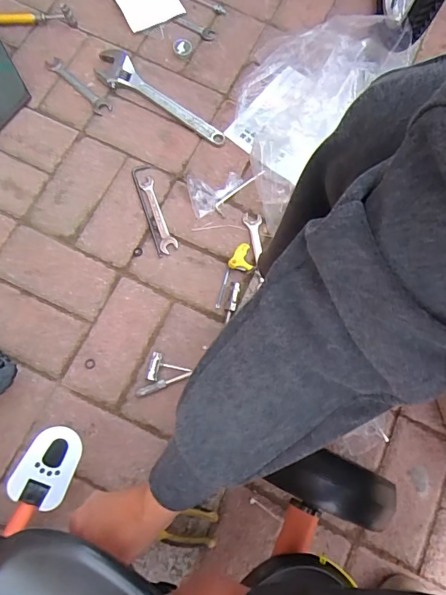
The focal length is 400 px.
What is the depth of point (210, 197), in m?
0.695
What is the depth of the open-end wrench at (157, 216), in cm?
69.5
